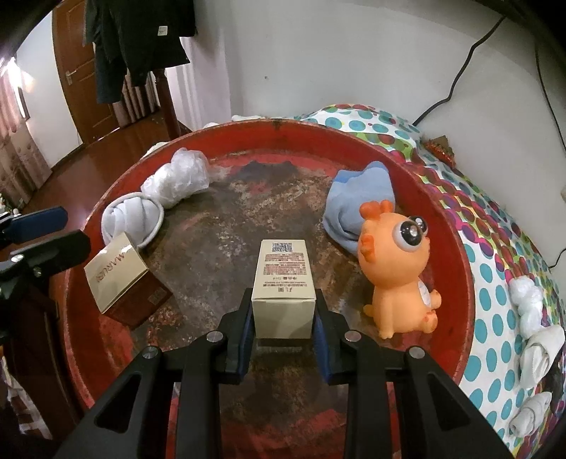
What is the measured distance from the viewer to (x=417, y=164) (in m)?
0.25

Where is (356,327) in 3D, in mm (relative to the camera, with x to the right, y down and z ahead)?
(51, 60, 135)

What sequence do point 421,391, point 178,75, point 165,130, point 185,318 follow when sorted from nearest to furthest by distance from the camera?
point 421,391
point 185,318
point 178,75
point 165,130

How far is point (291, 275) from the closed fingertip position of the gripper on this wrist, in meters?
0.03

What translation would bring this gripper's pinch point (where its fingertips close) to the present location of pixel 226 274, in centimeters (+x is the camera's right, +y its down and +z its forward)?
(-4.3, -1.1, 2.7)

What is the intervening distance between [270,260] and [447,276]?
0.14 metres

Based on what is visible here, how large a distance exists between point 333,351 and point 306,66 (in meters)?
0.56

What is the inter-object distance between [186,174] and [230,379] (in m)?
0.16

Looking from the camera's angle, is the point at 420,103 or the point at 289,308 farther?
the point at 420,103

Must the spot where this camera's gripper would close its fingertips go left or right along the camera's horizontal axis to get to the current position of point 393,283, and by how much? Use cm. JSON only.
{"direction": "right", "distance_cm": 5.9}

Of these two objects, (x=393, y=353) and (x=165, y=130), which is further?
(x=165, y=130)

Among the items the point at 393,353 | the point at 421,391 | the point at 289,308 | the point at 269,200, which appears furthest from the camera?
the point at 269,200

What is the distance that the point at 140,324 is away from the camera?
0.13 metres

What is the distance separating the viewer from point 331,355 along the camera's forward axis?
7.0 cm

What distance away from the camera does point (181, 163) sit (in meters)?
0.17

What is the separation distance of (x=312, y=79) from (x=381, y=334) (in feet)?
1.73

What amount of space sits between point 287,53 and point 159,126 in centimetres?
181.1

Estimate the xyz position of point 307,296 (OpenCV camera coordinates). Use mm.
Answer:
(11, 25, 95)

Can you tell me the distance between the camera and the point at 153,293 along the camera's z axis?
0.12m

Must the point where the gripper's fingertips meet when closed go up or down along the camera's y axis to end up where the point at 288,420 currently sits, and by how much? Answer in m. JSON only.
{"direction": "down", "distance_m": 0.074}

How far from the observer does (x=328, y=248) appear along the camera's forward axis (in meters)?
0.17

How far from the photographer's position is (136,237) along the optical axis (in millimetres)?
142

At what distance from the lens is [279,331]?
0.10 meters

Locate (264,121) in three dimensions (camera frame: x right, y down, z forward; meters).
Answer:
(-0.021, -0.135, 0.223)

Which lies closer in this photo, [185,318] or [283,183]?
[185,318]

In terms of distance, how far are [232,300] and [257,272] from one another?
48mm

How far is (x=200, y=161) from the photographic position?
16.9cm
